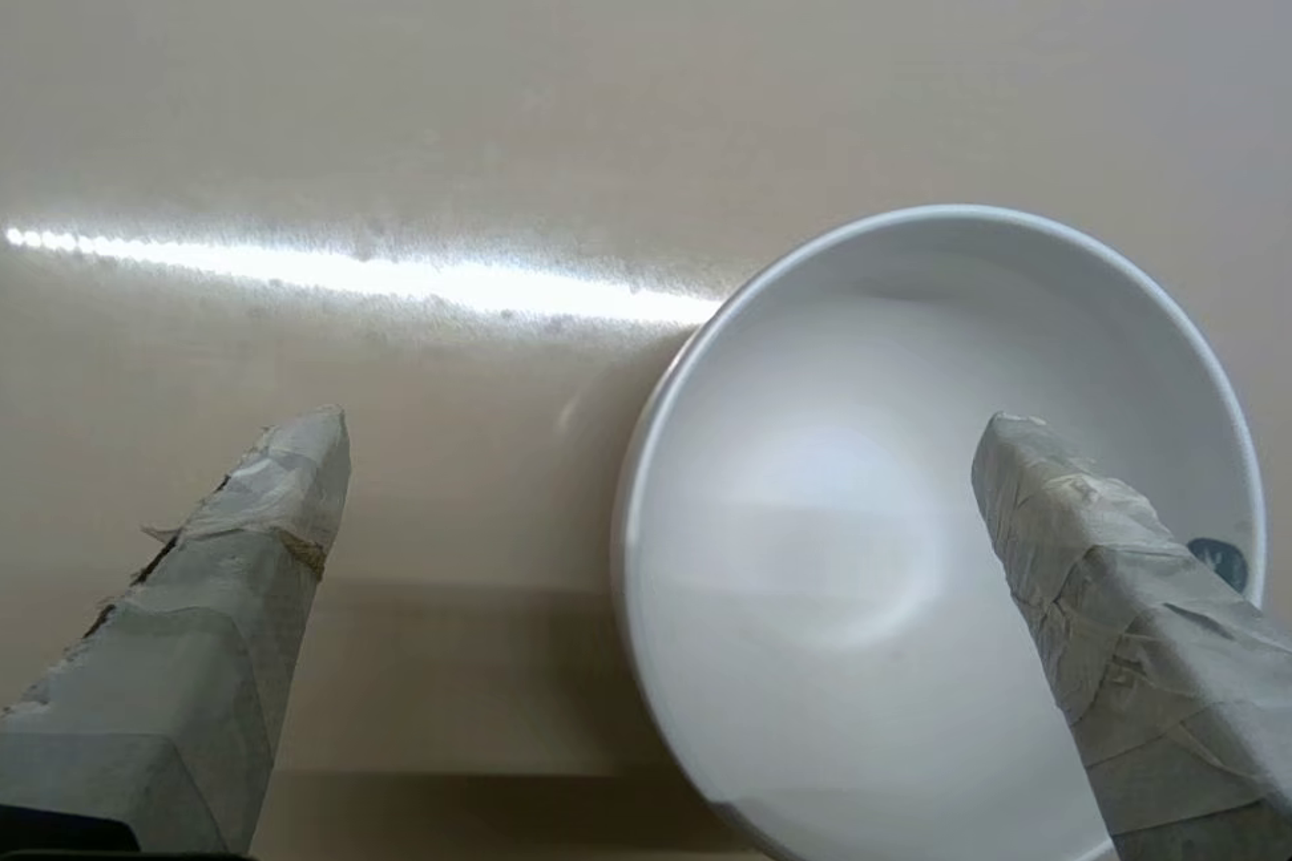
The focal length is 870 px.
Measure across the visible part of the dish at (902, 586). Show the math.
Actual span ≈ 11.3 cm
Edges: (749, 833), (1112, 250)
Span in pixels = √((1112 - 749)² + (833 - 250)²) = 687 px
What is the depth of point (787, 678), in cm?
17.8
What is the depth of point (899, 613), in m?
0.188
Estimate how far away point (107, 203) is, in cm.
17.2
